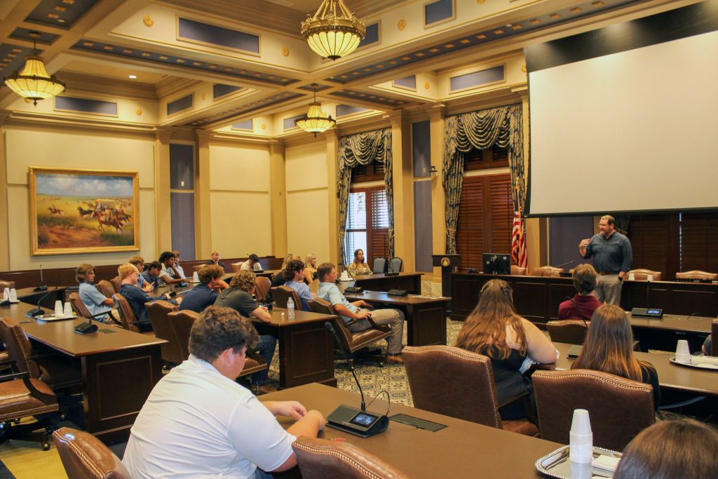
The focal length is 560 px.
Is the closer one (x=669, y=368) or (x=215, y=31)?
(x=669, y=368)

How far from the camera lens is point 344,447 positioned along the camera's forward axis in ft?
4.96

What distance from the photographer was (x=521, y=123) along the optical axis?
392 inches

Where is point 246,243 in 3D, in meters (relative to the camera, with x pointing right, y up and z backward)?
(-2.94, -0.09, -14.65)

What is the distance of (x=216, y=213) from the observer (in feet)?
46.6

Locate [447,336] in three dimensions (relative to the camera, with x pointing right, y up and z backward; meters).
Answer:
(1.32, -1.43, -8.32)

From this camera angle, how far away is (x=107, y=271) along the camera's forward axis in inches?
490

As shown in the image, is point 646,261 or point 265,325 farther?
point 646,261

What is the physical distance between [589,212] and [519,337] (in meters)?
5.26

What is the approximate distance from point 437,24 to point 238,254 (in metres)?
8.91

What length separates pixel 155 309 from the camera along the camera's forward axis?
577 cm

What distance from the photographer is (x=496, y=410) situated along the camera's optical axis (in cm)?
279

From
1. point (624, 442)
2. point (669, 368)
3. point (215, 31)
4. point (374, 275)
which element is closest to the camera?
point (624, 442)

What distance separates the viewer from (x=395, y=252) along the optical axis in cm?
1216

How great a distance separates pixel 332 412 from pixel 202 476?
649mm

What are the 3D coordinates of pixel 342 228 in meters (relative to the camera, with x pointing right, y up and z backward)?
(-0.39, 0.25, -13.38)

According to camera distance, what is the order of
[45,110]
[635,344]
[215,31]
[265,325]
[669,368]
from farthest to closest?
1. [45,110]
2. [215,31]
3. [265,325]
4. [635,344]
5. [669,368]

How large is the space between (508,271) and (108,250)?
28.9 ft

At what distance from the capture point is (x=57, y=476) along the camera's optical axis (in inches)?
148

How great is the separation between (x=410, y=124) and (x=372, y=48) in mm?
4097

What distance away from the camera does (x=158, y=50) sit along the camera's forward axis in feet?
25.1

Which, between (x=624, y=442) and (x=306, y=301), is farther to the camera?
(x=306, y=301)

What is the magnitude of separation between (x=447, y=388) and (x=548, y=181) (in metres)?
6.07
